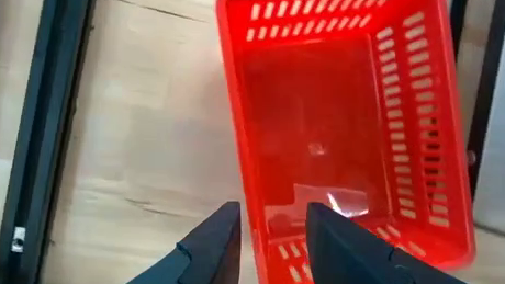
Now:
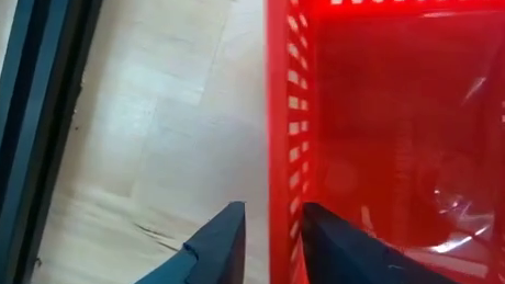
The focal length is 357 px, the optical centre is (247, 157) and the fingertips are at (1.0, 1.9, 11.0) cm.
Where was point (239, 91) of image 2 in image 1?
[189, 99]
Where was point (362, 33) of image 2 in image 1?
[265, 56]
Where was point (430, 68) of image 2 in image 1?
[303, 76]
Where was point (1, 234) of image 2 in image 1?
[30, 222]
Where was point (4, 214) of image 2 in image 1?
[32, 208]
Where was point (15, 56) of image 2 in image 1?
[34, 93]
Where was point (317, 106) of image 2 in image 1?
[249, 104]
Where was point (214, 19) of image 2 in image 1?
[168, 55]
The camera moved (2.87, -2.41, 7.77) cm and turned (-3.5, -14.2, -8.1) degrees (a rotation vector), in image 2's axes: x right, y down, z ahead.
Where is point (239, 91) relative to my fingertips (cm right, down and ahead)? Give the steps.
Match in image 1: (189, 99)
Lens distortion: small
With the camera's turn undone = (189, 99) rotated by (3.5, 14.2, 8.1) degrees = (288, 75)
Disparity in x = 288 - 239 = 49 px
Pixels from centre = 288 - 247 = 41 px
Depth = (focal length * move right - pixels from centre * move ahead) / disparity = (357 * 2.87 - 41 * 7.77) / 49 = (1024.59 - 318.57) / 49 = 706.02 / 49 = 14.4 cm
Right of the camera = (x - centre x) * depth / focal length = (239 - 247) * 14.4 / 357 = -0.3 cm
Down from the camera = (y - centre y) * depth / focal length = (91 - 157) * 14.4 / 357 = -2.7 cm
Offset = (right, down, depth) - fingertips = (-0.3, -2.7, 14.4) - (1.0, 1.9, 11.0) = (-1.3, -4.6, 3.4) cm
Would closing now pinch that exact spot? no
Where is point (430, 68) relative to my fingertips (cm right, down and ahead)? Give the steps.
Match in image 1: (303, 76)
Lens distortion: small, but the point shifts too little to triangulate reliably
Depth: about 13.0 cm
Right of the camera = (x - centre x) * depth / focal length = (430 - 247) * 13.0 / 357 = 6.7 cm
Down from the camera = (y - centre y) * depth / focal length = (68 - 157) * 13.0 / 357 = -3.2 cm
Offset = (right, down, depth) - fingertips = (6.7, -3.2, 13.0) - (1.0, 1.9, 11.0) = (5.7, -5.1, 2.0) cm
Would closing now pinch that exact spot? no
